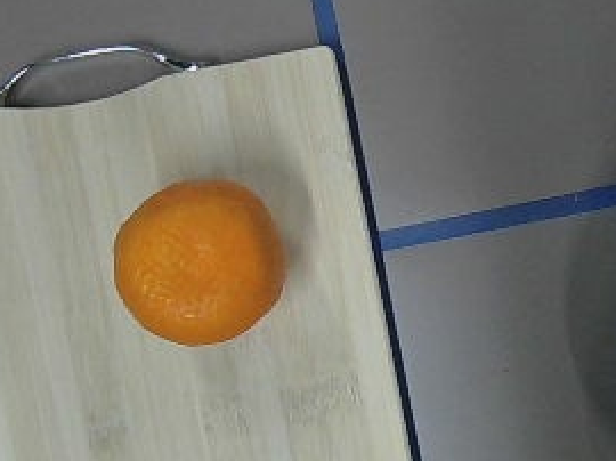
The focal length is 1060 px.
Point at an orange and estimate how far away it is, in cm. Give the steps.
Pixel: (197, 252)
Edge pixels: (115, 262), (284, 262)
Span in the image = 284 - 115 = 169 px
Real span ≈ 6.9 cm
Depth = focal length × real span / span in the image = 1060 × 6.9 / 169 = 43.3 cm
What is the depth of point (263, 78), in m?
0.496
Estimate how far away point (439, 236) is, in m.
0.508
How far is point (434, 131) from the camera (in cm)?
50.3
